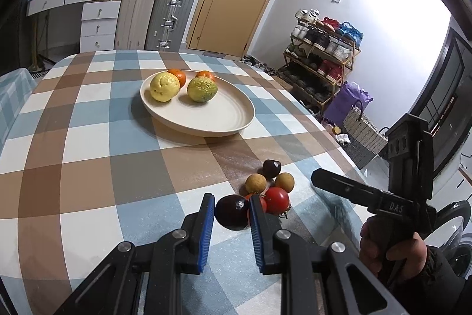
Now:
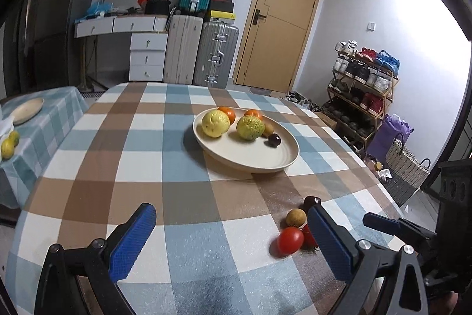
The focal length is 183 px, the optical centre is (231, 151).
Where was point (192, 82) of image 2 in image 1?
[144, 49]
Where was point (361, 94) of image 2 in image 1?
[319, 61]
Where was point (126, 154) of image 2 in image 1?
[72, 130]
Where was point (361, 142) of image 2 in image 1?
[317, 106]
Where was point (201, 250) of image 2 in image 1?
[158, 229]
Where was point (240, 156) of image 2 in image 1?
[192, 120]
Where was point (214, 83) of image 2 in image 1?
[166, 48]
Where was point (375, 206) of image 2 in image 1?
[337, 170]
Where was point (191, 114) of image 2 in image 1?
[139, 79]
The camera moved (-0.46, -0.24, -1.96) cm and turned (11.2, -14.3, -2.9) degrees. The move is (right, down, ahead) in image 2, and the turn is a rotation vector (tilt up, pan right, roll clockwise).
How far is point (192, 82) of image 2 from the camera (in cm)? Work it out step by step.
Match in image 1: (144, 49)
Lens distortion: too large to triangulate
Depth by eye ≈ 171.3 cm
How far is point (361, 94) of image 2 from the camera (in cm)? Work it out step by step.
Match in image 1: (319, 61)
Lens distortion: too large to triangulate
Depth by eye ≈ 137.0 cm
